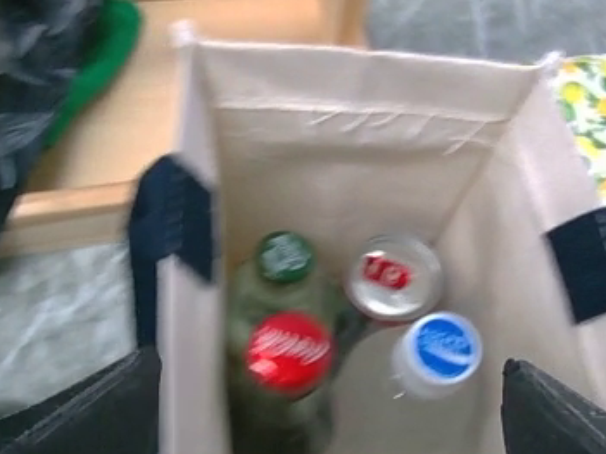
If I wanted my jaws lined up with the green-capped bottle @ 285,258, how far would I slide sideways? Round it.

3 cm left.

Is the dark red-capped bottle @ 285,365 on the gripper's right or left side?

Left.

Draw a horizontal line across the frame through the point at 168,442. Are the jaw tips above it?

Yes.

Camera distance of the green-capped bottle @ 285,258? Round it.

31 cm.

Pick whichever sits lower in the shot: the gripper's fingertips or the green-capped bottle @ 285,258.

The gripper's fingertips.

